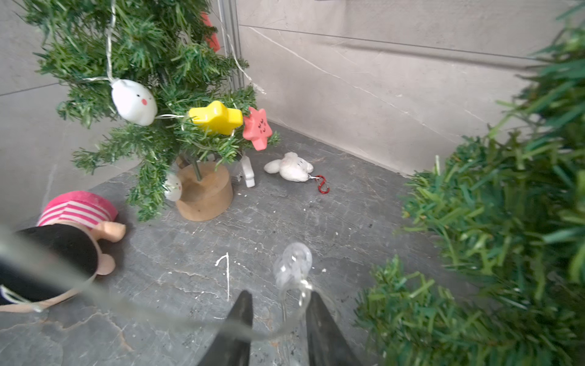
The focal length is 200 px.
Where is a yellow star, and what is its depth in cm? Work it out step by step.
Pixel: (216, 117)
Edges: (210, 130), (221, 103)
Size in pixels = sqrt((221 - 210)**2 + (130 - 103)**2) = 29 px
Real size ~ 3.0 cm
Depth = focal length * real size / size in pixels = 200 * 3.0 / 29 = 20.7 cm
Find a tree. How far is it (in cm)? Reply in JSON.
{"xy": [163, 55], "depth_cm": 20.2}
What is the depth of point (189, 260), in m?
0.32
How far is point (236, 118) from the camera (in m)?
0.23
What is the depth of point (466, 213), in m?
0.11
